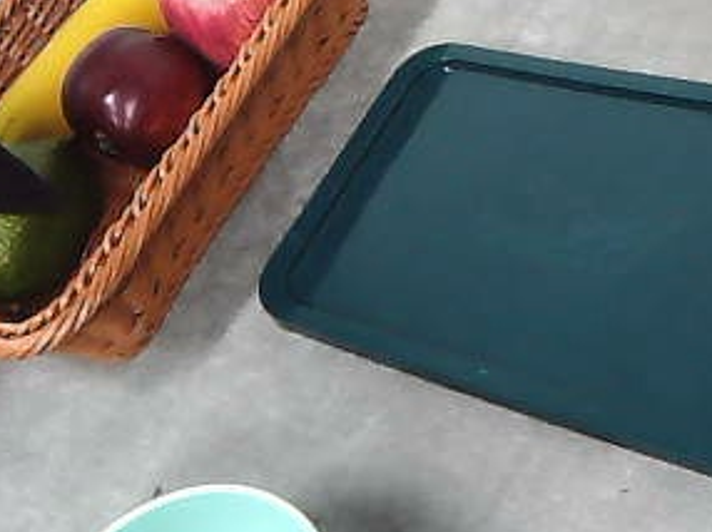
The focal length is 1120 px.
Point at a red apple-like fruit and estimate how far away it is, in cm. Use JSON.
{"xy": [135, 85], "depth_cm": 51.0}
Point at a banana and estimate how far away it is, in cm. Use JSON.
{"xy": [26, 115], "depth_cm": 54.7}
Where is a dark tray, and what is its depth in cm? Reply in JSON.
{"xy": [673, 269], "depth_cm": 43.4}
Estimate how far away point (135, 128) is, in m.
0.513
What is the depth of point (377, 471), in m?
0.435
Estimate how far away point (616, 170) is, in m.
0.472
